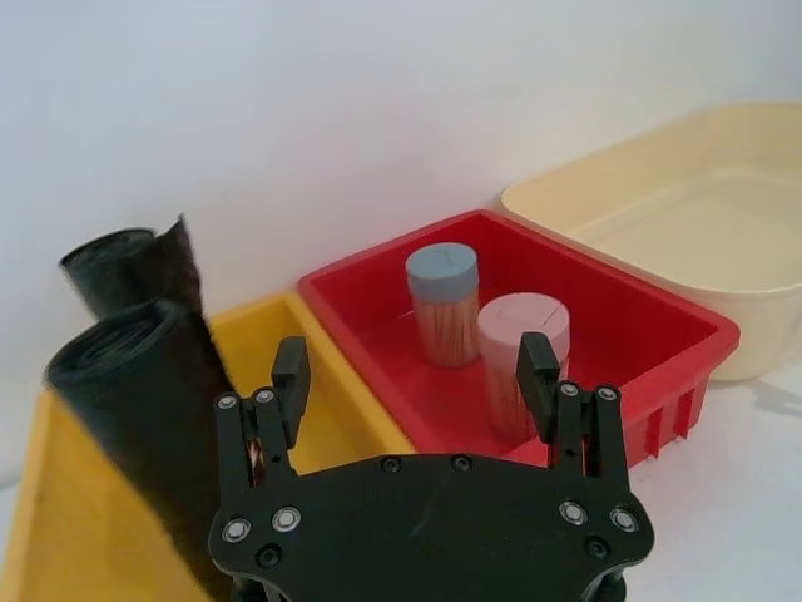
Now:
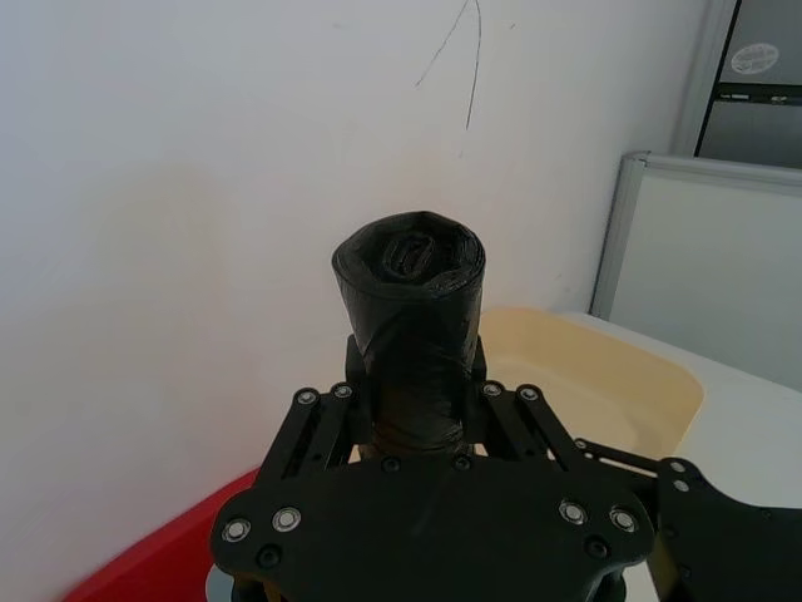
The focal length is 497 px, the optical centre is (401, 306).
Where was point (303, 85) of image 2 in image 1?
out of view
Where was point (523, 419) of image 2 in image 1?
on the gripper
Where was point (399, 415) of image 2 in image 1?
moved
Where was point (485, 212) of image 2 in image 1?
out of view
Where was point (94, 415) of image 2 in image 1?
[320, 117]
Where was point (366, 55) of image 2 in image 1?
out of view
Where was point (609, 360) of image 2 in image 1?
out of view
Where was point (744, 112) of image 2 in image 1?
out of view
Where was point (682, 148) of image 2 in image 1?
out of view
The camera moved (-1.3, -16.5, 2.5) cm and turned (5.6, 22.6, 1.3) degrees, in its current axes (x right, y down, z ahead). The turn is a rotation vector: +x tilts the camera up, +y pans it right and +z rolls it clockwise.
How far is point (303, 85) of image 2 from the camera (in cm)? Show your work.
In image 1: out of view, so can't triangulate
Depth by eye: about 33.1 cm
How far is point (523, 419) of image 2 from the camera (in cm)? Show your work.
In image 1: it moves with the camera, so can't triangulate
Depth by eye: about 14.7 cm
